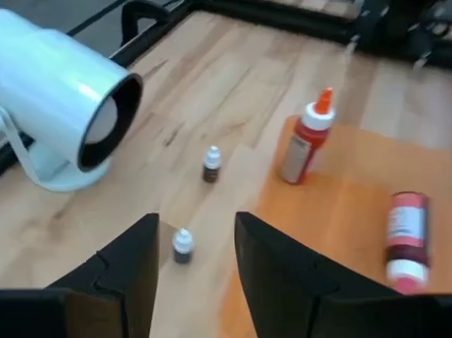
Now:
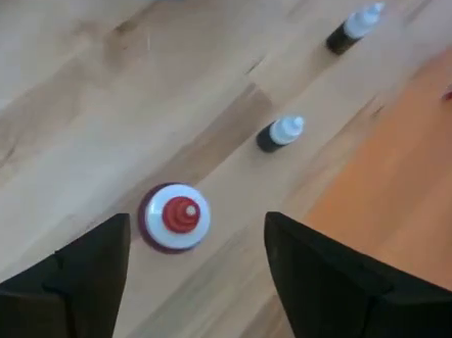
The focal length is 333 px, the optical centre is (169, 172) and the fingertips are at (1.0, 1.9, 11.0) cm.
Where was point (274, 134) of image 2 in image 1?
[177, 247]
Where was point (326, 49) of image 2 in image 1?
[204, 181]
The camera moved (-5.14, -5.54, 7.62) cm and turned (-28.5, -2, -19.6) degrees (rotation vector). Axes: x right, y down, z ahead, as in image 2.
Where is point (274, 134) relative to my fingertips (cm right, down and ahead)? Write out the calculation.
Same point in image 1: (177, 247)
Lens distortion: small
Corrected for the turn = (177, 247) rotated by (28.5, 2, 19.6) degrees = (192, 81)
Disparity in x = 192 - 274 = -82 px
Pixels from centre = 192 - 169 = 23 px
Depth = (focal length · move right - pixels from centre · move ahead) / disparity = (333 · (-5.14) - 23 · 7.62) / (-82) = (-1711.62 - 175.26) / (-82) = -1886.88 / (-82) = 23.0 cm
Right of the camera = (x - centre x) · depth / focal length = (274 - 169) · 23.0 / 333 = 7.3 cm
Down from the camera = (y - centre y) · depth / focal length = (134 - 172) · 23.0 / 333 = -2.6 cm
Offset = (right, down, depth) - fingertips = (7.3, -2.6, 23.0) - (1.0, 1.9, 11.0) = (6.3, -4.5, 12.0) cm
Would closing now pinch that exact spot? no
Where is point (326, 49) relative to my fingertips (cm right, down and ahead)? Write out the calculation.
Same point in image 1: (204, 181)
Lens distortion: small
Corrected for the turn = (204, 181) rotated by (28.5, 2, 19.6) degrees = (245, 22)
Disparity in x = 245 - 326 = -81 px
Pixels from centre = 245 - 169 = 76 px
Depth = (focal length · move right - pixels from centre · move ahead) / disparity = (333 · (-5.14) - 76 · 7.62) / (-81) = (-1711.62 - 579.12) / (-81) = -2290.74 / (-81) = 28.3 cm
Right of the camera ≈ 13.5 cm
Down from the camera ≈ -10.6 cm
Offset = (right, down, depth) - fingertips = (13.5, -10.6, 28.3) - (1.0, 1.9, 11.0) = (12.5, -12.5, 17.3) cm
Would closing now pinch that exact spot? no
